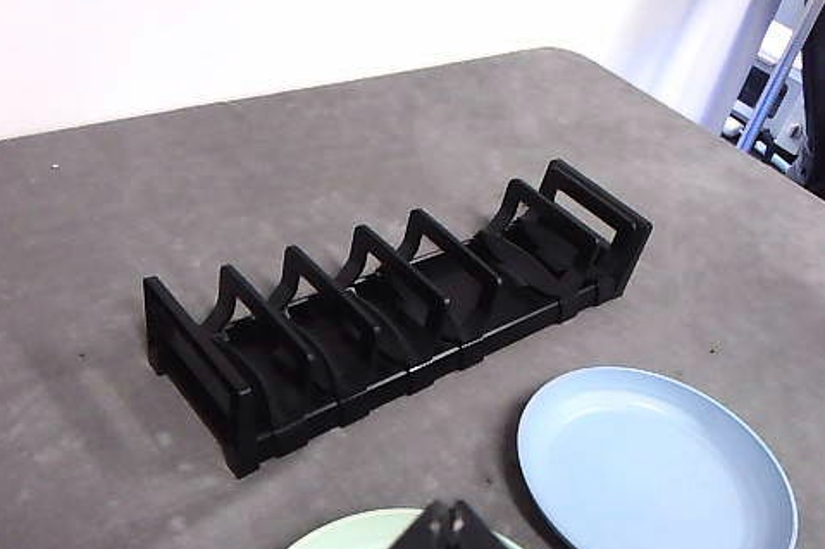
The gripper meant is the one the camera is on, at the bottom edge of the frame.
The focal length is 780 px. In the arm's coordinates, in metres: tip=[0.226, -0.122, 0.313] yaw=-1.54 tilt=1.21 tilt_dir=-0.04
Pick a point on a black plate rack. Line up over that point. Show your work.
Black plate rack: at (274, 376)
Spot straight below the gripper: below the picture
Error right in the picture ≈ -0.072 m
Error up in the picture ≈ 0.307 m
Picture right, in the arm's axes = (cos(yaw), sin(yaw)) = (cos(-1.54), sin(-1.54)) = (0.031, -1.000)
Picture up, in the arm's axes = (-sin(yaw), cos(yaw)) = (1.000, 0.031)
Move = error right × picture right + error up × picture up = -0.072 × (0.031, -1.000) + 0.307 × (1.000, 0.031) = (0.305, 0.082) m
Target = tip + move = (0.226, -0.122) + (0.305, 0.082) = (0.531, -0.040) m
Distance to move = √(0.305² + 0.082²) = 0.316 m
Lined up to begin with (within 0.02 m)? 0.316 ≥ 0.02, so no
